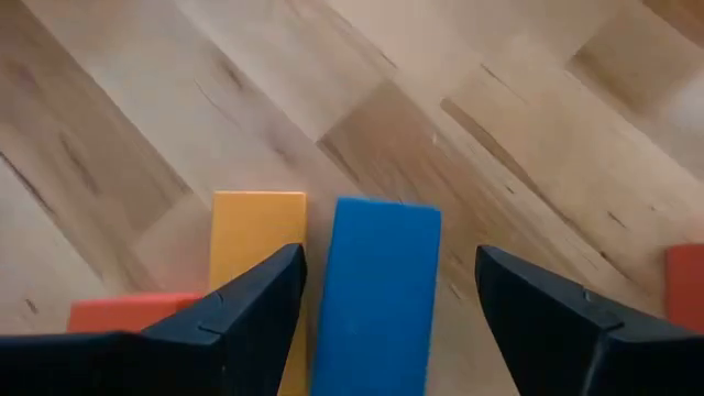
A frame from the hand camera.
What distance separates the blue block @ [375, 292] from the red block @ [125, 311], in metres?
0.070 m
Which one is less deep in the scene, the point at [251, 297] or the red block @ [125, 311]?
The point at [251, 297]
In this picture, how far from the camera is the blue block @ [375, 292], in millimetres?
95 mm
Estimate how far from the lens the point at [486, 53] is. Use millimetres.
135 mm
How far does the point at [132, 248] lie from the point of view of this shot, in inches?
4.9 in
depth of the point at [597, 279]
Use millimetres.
121 mm
